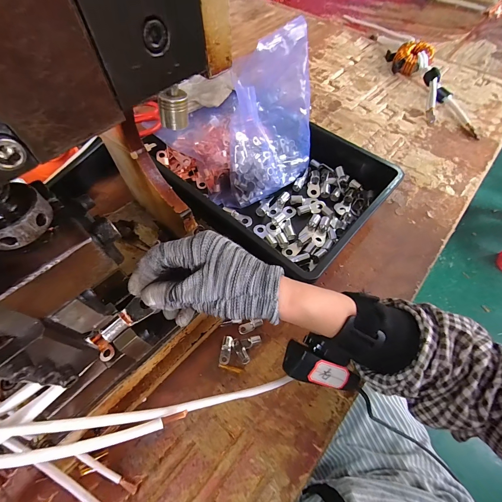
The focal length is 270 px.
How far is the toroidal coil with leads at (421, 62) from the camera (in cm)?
59.8
